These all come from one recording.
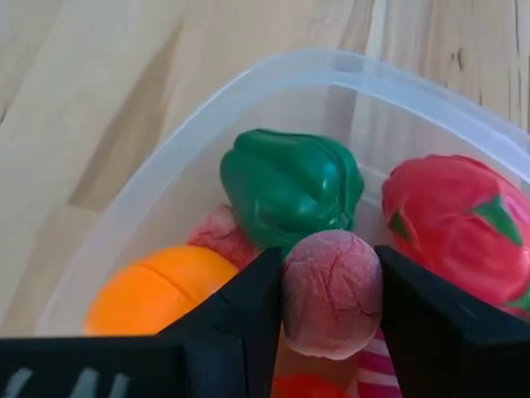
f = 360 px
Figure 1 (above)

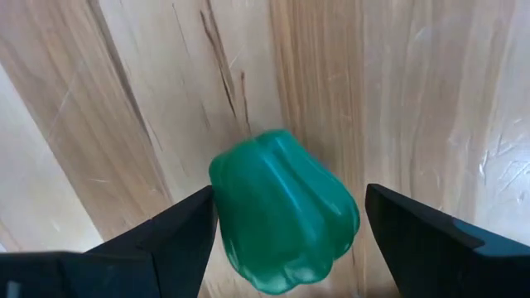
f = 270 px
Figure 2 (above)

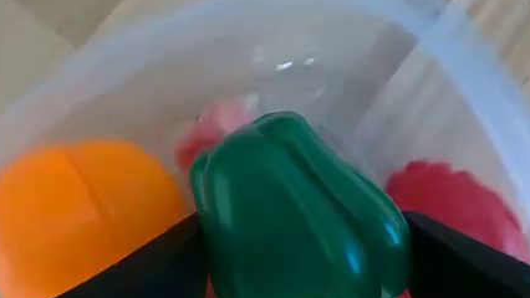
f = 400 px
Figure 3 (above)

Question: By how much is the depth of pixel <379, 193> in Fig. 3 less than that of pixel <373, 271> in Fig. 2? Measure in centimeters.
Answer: 6 centimeters

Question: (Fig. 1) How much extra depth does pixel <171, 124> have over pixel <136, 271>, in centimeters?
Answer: 7 centimeters

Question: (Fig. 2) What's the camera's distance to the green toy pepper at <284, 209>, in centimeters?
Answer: 9 centimeters

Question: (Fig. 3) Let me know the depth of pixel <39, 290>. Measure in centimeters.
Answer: 9 centimeters

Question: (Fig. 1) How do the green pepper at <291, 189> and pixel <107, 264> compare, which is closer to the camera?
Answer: the green pepper at <291, 189>

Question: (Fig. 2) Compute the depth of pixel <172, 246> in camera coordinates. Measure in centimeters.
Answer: 7 centimeters

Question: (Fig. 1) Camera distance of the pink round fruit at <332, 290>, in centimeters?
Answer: 9 centimeters

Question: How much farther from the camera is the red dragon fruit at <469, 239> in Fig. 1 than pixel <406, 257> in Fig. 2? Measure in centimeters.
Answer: 3 centimeters

